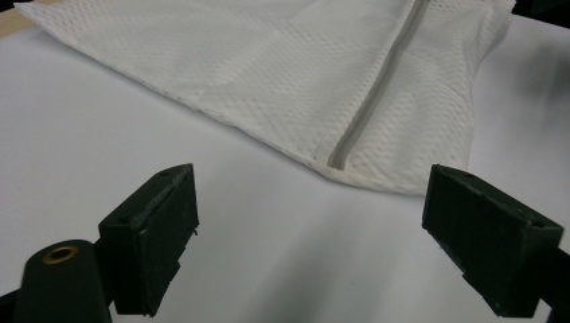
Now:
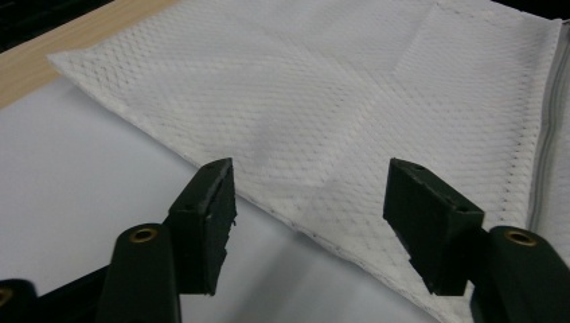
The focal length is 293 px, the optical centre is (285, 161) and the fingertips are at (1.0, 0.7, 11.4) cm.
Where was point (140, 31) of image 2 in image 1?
out of view
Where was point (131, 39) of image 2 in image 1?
[85, 0]
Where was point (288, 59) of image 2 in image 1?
[210, 15]
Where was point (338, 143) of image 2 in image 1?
[238, 63]
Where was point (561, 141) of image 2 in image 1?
[402, 58]
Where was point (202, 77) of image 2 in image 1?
[141, 26]
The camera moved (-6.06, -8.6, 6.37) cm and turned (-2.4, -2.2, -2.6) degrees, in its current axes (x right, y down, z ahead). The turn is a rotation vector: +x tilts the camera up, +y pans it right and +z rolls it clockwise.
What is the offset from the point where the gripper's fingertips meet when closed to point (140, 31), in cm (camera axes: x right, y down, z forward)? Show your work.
Match in image 1: out of view, so can't triangulate
Depth ≈ 23.5 cm
Right of the camera = (x − centre x) × depth / focal length = (140 − 285) × 23.5 / 293 = -11.6 cm
Down from the camera = (y − centre y) × depth / focal length = (31 − 161) × 23.5 / 293 = -10.4 cm
From the fingertips = (right, down, depth) − fingertips = (-11.6, -10.4, 23.5) − (1.0, 0.7, 11.4) = (-12.6, -11.1, 12.1) cm
Between the fingers? no
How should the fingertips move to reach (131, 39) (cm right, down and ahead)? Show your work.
Match in image 1: (85, 0)
Lens distortion: small
Corrected for the turn = (85, 0) rotated by (2.4, 2.2, 2.6) degrees = (104, -21)
Disparity in y = -21 − 39 = -60 px
Pixels from centre = -21 − 161 = -182 px
Depth = (focal length × move down − pixels from centre × move ahead) / disparity = (293 × (-8.6) − (-182) × 6.37) / (-60) = (-2519.8 − (-1159.34)) / (-60) = -1360.46 / (-60) = 22.7 cm
Right of the camera ≈ -12.1 cm
Down from the camera ≈ -9.6 cm
From the fingertips = (right, down, depth) − fingertips = (-12.1, -9.6, 22.7) − (1.0, 0.7, 11.4) = (-13.1, -10.3, 11.3) cm
Between the fingers? no
